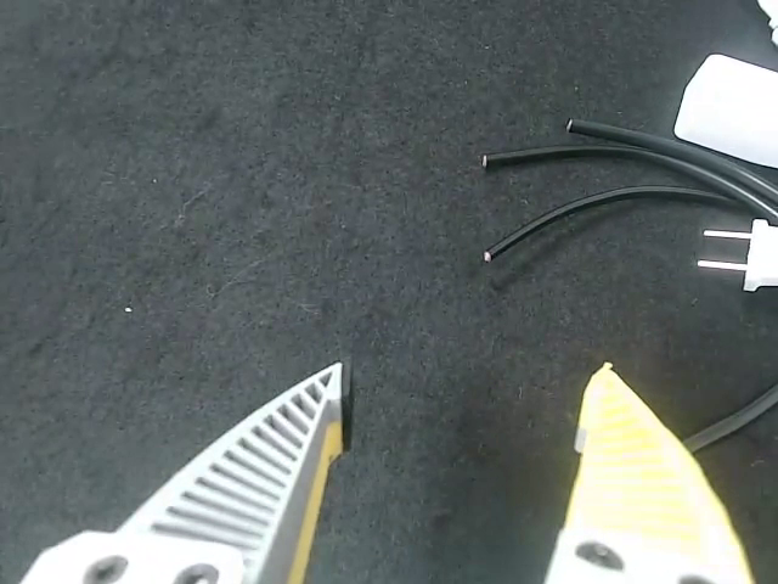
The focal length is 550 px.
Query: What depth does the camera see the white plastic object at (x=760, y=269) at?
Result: 18.6 cm
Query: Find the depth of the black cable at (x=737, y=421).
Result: 18.3 cm
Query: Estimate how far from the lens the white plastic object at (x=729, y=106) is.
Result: 20.4 cm
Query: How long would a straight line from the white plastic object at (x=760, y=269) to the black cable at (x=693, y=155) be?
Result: 5.5 cm
